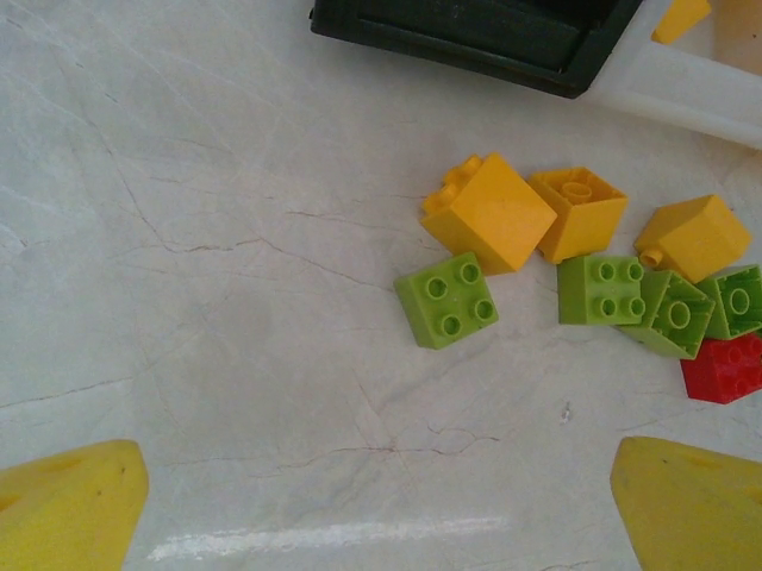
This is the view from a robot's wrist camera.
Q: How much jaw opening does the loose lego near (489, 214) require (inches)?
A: 2.0
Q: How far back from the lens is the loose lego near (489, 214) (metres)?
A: 0.183
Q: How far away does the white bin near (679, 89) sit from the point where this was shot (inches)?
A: 8.1
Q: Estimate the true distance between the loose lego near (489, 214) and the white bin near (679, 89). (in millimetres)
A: 111
